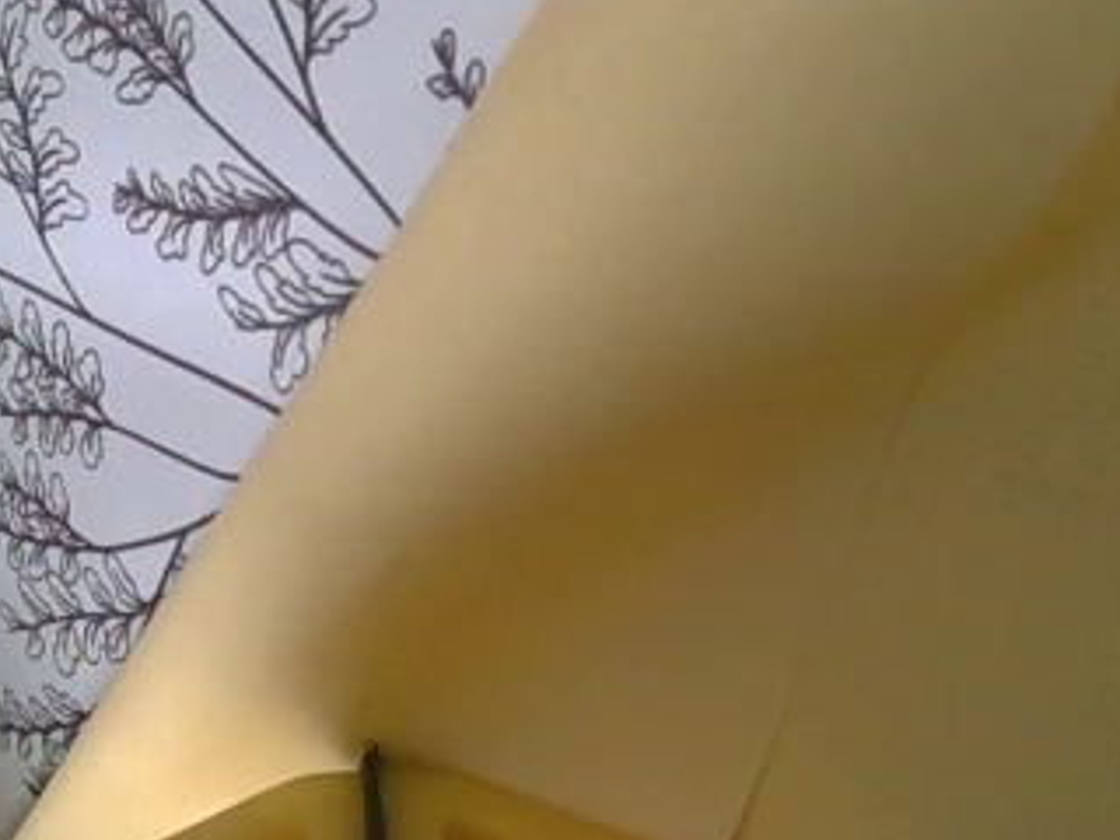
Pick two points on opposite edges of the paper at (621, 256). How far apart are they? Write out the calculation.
Real size: about 2.6 cm
Opposite edges: (457, 154), (891, 423)
Size in the image = sqrt((891 - 457)^2 + (423 - 154)^2) = 511 px
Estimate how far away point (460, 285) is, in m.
0.075
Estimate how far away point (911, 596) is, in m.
0.063
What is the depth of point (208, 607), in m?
0.098
